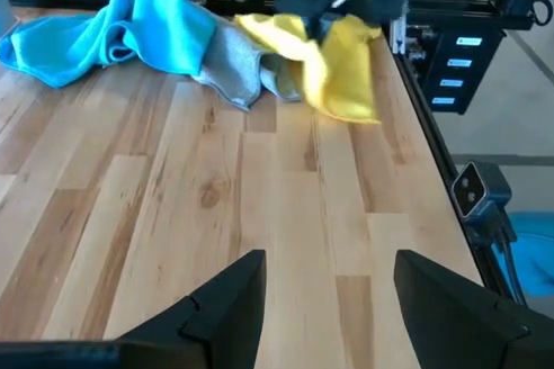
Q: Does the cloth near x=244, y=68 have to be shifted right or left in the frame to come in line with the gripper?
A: Right
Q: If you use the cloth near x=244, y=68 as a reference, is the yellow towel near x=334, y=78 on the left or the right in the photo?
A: Right
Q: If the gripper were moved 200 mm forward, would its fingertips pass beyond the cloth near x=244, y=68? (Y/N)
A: N
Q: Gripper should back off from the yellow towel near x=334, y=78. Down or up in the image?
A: Down
